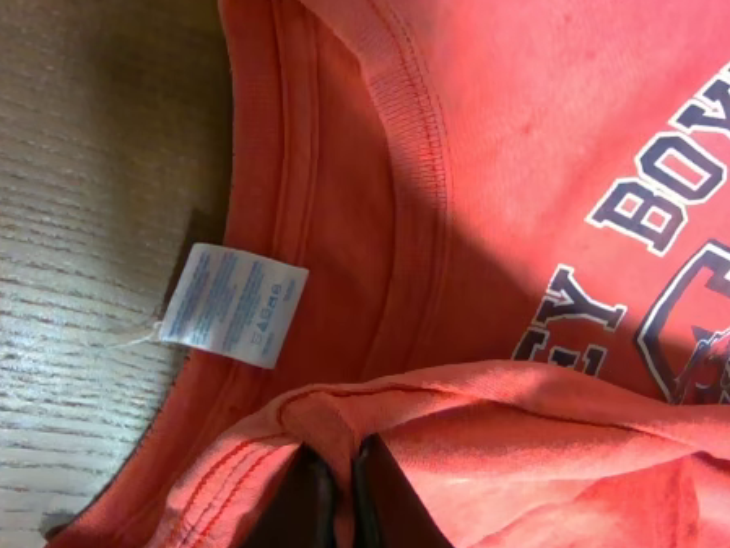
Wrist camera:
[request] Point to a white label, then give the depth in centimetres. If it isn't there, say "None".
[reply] column 233, row 303, 15cm
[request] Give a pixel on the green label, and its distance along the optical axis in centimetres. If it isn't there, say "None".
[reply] None
